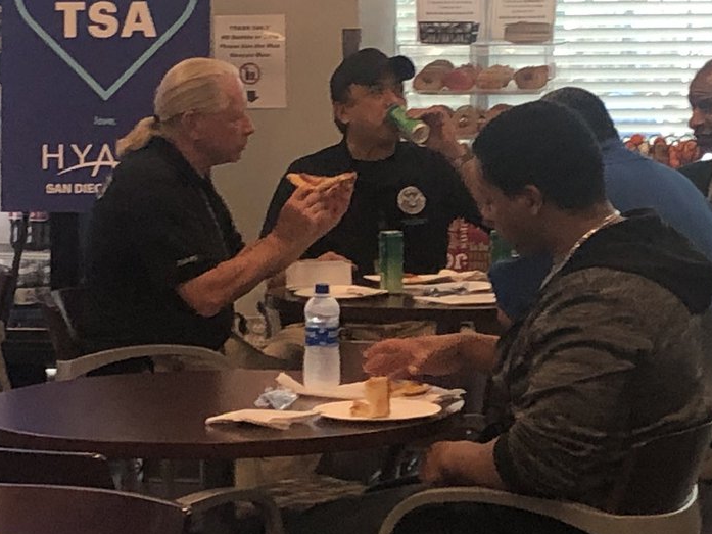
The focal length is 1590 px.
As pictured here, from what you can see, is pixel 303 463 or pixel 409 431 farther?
pixel 303 463

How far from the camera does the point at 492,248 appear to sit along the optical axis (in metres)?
4.85

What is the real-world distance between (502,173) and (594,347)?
15.1 inches

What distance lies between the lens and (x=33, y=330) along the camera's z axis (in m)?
6.30

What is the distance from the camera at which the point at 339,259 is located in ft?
15.8

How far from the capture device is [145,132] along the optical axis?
422cm

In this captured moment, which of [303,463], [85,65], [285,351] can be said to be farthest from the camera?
[85,65]

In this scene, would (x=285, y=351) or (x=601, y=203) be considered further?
(x=285, y=351)

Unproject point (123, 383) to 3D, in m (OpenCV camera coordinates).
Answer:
(-0.49, 0.24, 3.34)

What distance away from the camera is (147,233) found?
397cm

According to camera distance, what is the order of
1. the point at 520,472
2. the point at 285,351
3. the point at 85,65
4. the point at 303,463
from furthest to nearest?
the point at 85,65, the point at 285,351, the point at 303,463, the point at 520,472

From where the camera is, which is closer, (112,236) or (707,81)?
(112,236)

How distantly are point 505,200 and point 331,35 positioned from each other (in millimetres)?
3353

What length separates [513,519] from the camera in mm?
2754

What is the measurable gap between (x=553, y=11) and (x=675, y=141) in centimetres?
65

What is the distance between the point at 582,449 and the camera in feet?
8.58

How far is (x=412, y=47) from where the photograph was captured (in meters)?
5.91

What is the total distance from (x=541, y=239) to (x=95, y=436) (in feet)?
2.82

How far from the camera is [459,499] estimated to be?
8.80ft

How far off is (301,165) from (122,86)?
0.82m

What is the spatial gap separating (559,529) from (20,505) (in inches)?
37.8

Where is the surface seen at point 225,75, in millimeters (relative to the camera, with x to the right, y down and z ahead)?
(-350, -514, 4235)

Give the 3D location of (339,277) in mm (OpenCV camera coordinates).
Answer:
(-47, 30, 4625)
